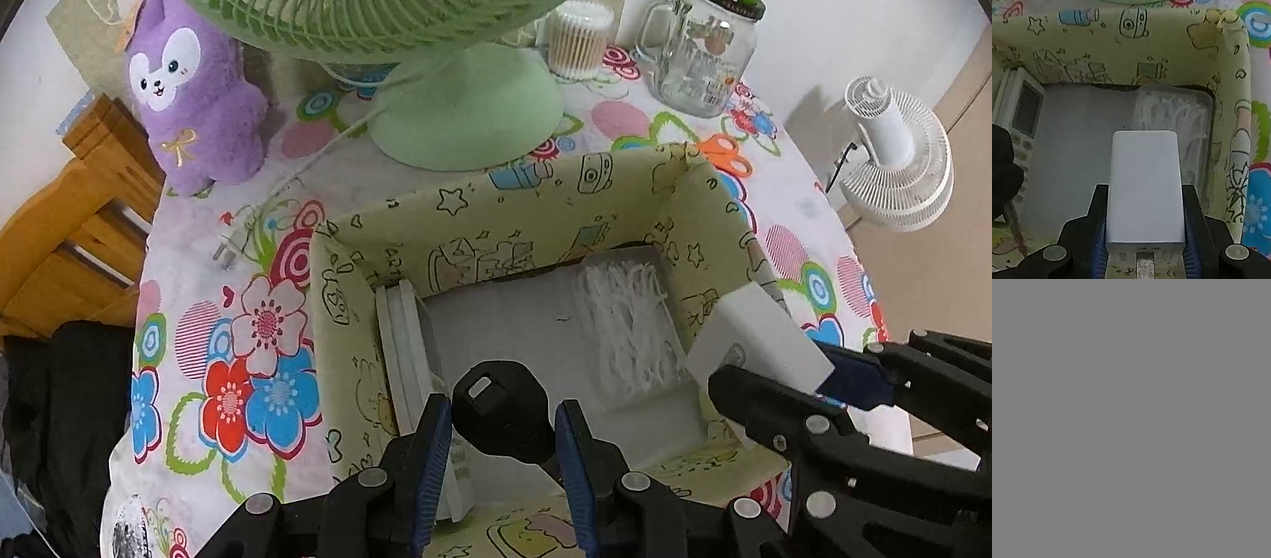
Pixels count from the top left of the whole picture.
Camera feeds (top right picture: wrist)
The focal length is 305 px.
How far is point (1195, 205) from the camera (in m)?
0.100
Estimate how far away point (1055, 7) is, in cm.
31.0
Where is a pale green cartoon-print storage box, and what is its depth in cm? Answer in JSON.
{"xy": [1107, 37], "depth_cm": 18.5}
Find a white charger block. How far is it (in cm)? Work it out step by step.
Position in the image: (1145, 190)
Edges: (1108, 198), (1182, 198)
Apparent size = 1182 − 1108 = 74 px
Real size ≈ 2.4 cm
Depth = focal length × real size / apparent size = 305 × 2.4 / 74 = 9.9 cm
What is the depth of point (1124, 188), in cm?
10.0
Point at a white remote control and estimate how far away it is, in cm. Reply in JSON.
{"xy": [1020, 116], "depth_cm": 22.6}
